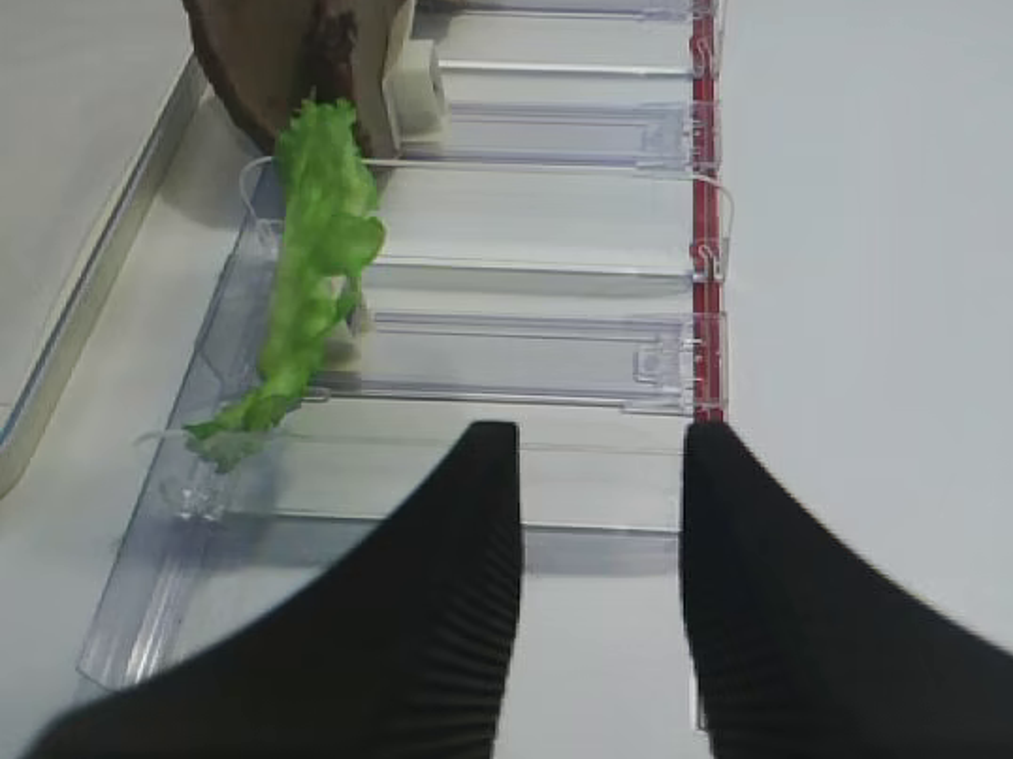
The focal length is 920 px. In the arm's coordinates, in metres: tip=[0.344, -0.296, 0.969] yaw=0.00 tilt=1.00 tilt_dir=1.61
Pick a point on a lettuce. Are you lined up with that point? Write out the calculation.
Lettuce: at (332, 240)
Where the gripper would land, going straight down: (633, 721)
Error right in the image: about -0.078 m
Error up in the image: about 0.103 m
Image right, in the arm's axes = (cos(yaw), sin(yaw)) = (cos(0.00), sin(0.00)) = (1.000, 0.000)
Image up, in the arm's axes = (-sin(yaw), cos(yaw)) = (0.000, 1.000)
Move = error right * image right + error up * image up = -0.078 * (1.000, 0.000) + 0.103 * (0.000, 1.000) = (-0.078, 0.103) m
Target = tip + move = (0.344, -0.296) + (-0.078, 0.103) = (0.266, -0.193) m
Length of the move = sqrt((-0.078)^2 + 0.103^2) = 0.129 m
Lined up (within 0.02 m)? 0.129 >= 0.02, so no
